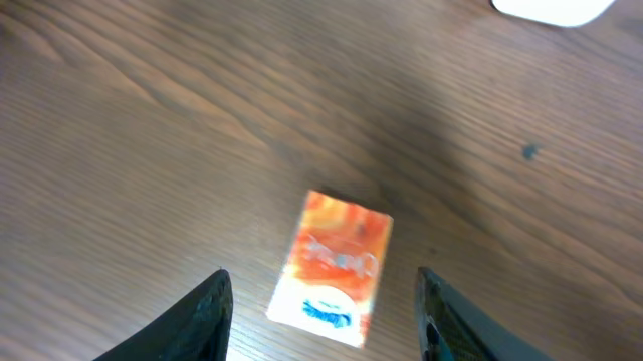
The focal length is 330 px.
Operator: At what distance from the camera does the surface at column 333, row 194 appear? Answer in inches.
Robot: 8.6 inches
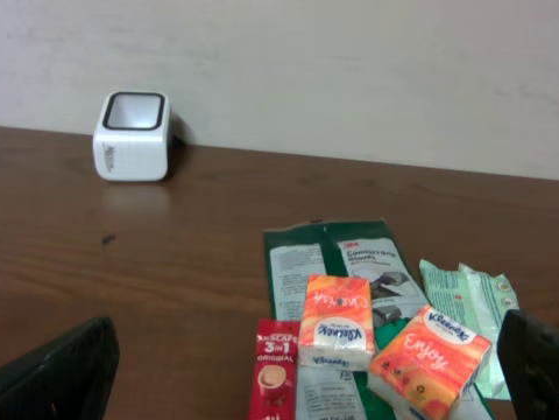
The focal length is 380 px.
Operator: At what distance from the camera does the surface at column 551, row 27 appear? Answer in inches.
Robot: 19.2 inches
